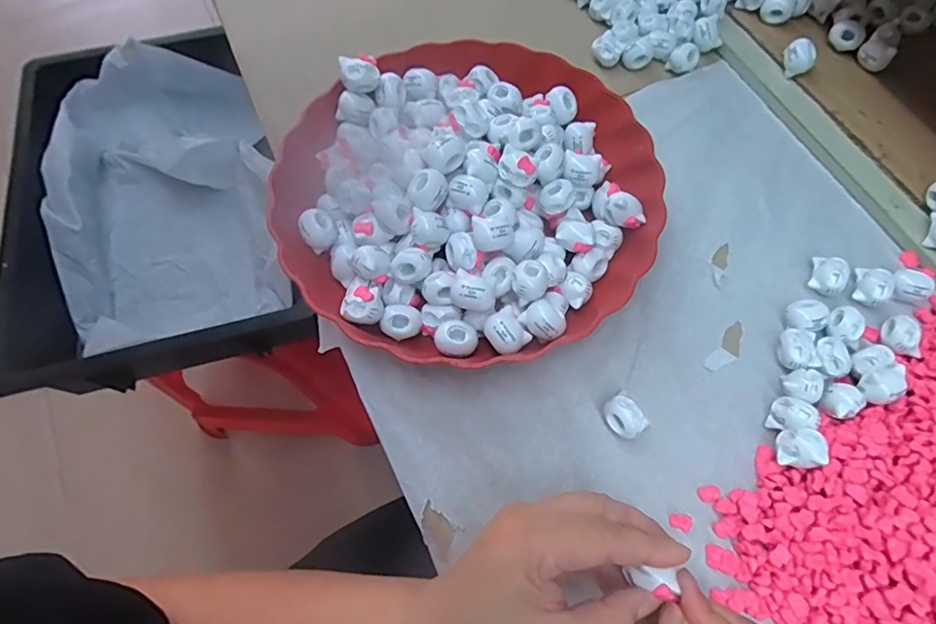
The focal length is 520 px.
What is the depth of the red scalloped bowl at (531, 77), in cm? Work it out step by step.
Opposite edges: (268, 208), (668, 210)
True span ≈ 26.2 cm
Apparent span = √((668 - 268)² + (210 - 208)²) = 400 px
Depth = focal length × true span / apparent span = 520 × 26.2 / 400 = 34.1 cm
